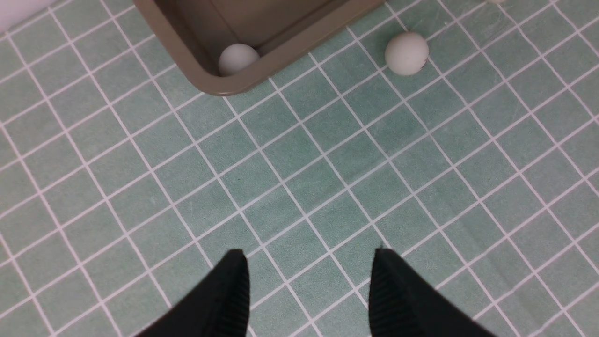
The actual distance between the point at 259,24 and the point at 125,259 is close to 252 mm.
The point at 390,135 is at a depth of 398 mm.
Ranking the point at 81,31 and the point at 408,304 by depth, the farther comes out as the point at 81,31.
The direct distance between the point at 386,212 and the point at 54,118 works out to 321 mm.
